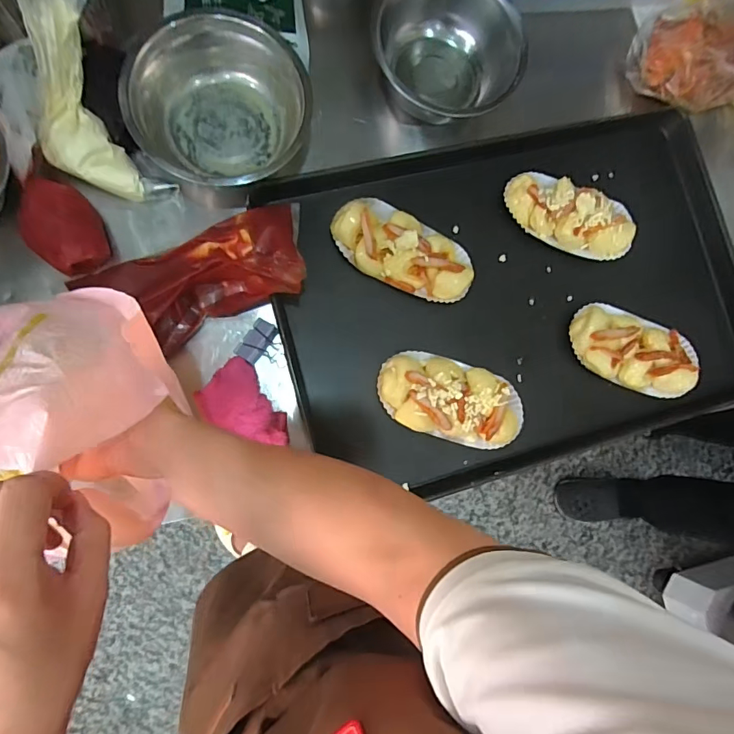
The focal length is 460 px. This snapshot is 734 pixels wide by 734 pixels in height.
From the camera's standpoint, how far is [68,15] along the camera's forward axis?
0.451 meters

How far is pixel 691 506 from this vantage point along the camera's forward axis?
1.495 meters

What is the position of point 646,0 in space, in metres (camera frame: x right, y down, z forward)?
(0.443, -0.580, 0.728)

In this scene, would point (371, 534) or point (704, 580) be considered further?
point (704, 580)

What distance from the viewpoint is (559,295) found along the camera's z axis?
0.608 metres

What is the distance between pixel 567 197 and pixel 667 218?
201 mm

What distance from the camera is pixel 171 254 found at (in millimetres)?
501

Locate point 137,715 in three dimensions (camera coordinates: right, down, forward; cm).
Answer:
(-61.9, 93.9, 123.8)

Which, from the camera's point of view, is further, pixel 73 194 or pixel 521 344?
pixel 521 344

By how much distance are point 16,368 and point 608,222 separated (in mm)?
647

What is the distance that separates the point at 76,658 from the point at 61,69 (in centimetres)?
55.2

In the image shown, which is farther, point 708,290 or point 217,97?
point 708,290

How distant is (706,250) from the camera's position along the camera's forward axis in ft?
2.135

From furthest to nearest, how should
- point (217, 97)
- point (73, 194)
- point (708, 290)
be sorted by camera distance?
point (708, 290), point (217, 97), point (73, 194)

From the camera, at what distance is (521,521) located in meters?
1.416

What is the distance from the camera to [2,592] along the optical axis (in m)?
0.198

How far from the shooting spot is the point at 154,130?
1.769 ft

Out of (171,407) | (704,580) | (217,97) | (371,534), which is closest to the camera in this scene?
(371,534)

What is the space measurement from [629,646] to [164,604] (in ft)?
4.474

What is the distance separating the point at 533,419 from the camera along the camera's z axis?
0.584 metres

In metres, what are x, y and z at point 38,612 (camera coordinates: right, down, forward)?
(-0.149, 0.112, 0.209)

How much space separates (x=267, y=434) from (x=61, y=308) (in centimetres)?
22.6

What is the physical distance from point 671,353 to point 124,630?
4.712ft
